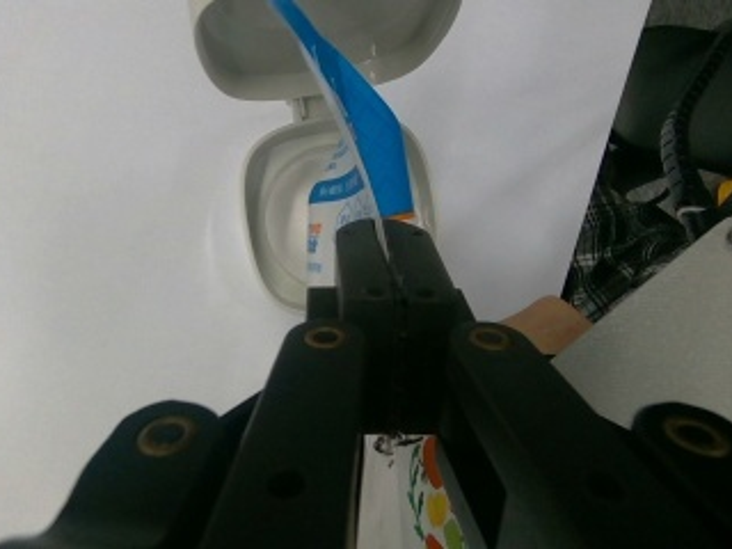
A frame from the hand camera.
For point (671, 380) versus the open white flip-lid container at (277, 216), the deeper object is the open white flip-lid container at (277, 216).
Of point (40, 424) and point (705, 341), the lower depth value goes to point (705, 341).
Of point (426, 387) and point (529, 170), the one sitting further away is point (529, 170).
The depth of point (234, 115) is 0.28 metres.
